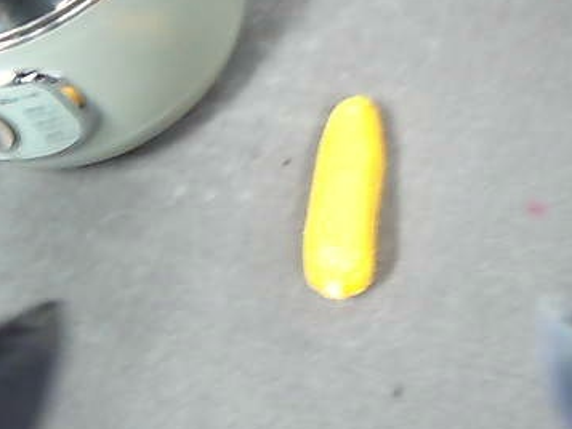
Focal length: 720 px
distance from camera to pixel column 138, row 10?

Around 41.3 centimetres.

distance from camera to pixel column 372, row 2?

Around 51.7 centimetres.

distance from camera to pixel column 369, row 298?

Around 41.7 centimetres.

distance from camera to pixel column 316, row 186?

Around 43.0 centimetres.

